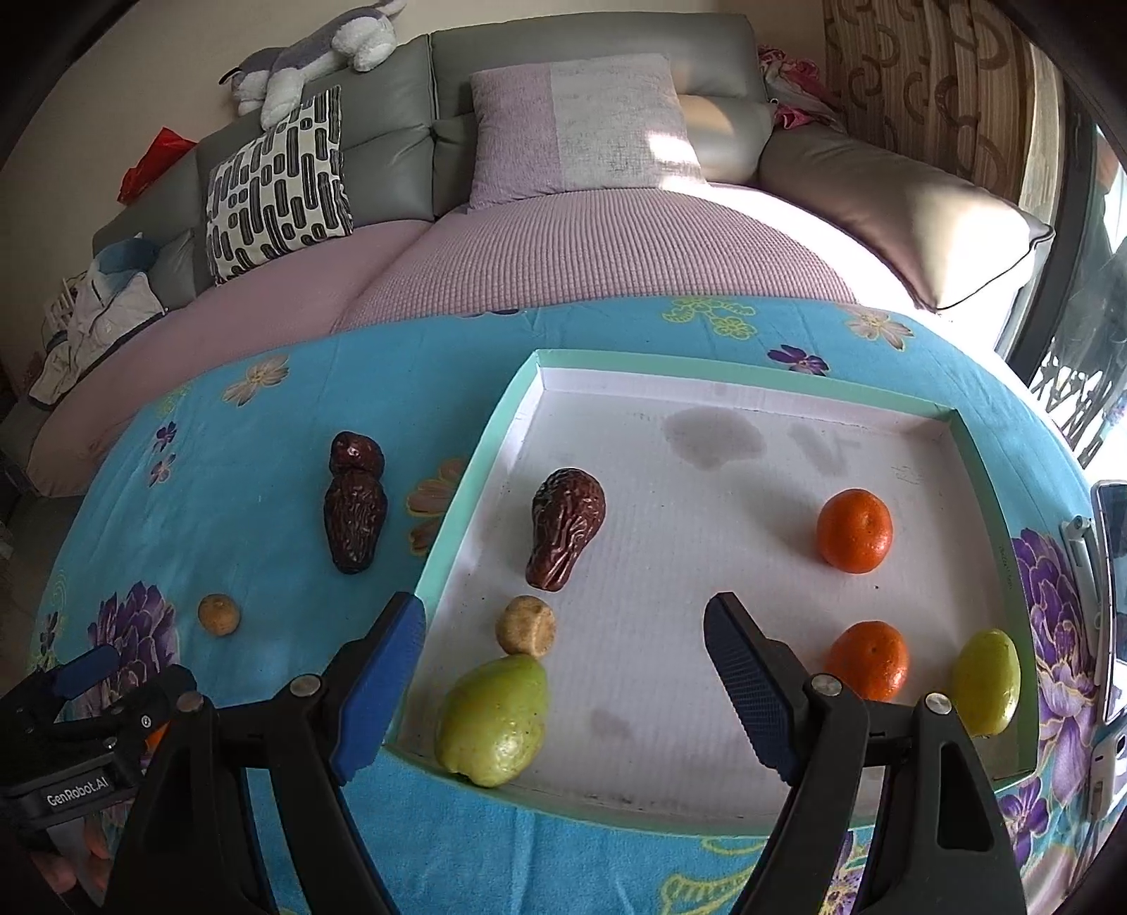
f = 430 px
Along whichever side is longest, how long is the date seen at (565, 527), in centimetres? 5.3cm
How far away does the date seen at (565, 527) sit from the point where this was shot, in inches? 7.0in
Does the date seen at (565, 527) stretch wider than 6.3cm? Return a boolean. false
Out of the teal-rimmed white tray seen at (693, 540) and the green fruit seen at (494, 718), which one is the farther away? the teal-rimmed white tray
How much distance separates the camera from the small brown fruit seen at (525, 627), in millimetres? 158mm
